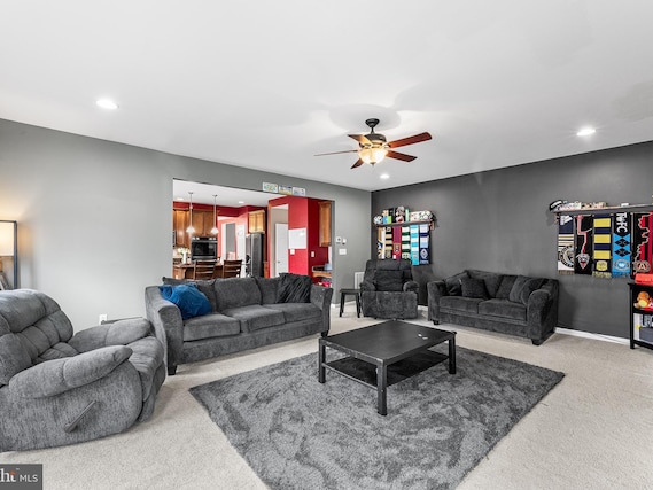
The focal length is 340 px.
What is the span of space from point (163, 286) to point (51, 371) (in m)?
1.85

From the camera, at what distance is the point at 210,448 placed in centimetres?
206

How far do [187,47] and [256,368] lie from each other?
2750 mm

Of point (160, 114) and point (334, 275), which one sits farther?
point (334, 275)

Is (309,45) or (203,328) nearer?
(309,45)

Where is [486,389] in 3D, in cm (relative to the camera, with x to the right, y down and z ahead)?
(136, 123, 283)

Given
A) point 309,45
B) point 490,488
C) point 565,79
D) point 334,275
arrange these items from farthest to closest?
point 334,275 → point 565,79 → point 309,45 → point 490,488

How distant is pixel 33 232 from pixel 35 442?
2.42 m

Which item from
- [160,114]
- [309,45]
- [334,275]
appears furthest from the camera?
[334,275]

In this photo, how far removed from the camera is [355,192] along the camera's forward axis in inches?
277

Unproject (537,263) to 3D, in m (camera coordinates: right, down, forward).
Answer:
(3.17, 0.28, 4.99)

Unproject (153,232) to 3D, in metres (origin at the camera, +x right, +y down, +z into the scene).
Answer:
(-2.21, -0.16, 4.32)

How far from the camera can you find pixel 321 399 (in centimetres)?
267

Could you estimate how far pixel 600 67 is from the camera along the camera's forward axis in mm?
2330

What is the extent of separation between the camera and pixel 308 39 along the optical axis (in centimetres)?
204

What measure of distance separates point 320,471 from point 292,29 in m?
2.50

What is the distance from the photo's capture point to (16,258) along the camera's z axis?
3353 mm

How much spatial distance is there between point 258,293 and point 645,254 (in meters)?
4.83

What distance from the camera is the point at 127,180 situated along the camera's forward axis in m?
4.13

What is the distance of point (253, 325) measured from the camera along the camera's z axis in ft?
12.4

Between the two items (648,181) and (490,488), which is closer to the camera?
(490,488)

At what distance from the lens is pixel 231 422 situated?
92.1 inches

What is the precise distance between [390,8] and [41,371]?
9.30ft
